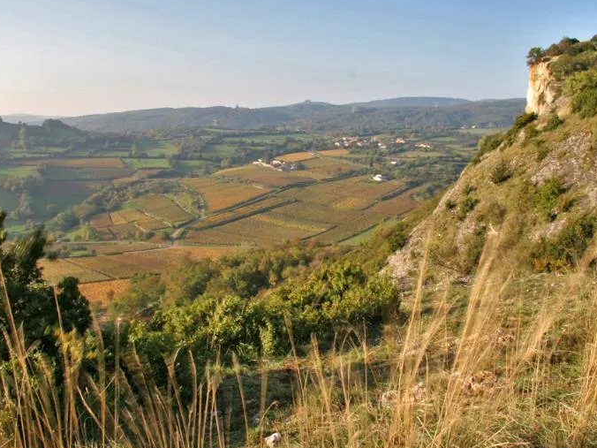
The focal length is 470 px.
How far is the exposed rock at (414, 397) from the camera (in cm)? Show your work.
Edge pixels: (378, 400), (431, 394)
True size ~ 38.4 cm
Apparent size = sqrt((431 - 378)**2 + (400 - 394)**2) = 53 px
Distance = focal length * true size / apparent size = 470 * 38.4 / 53 = 340.5 cm
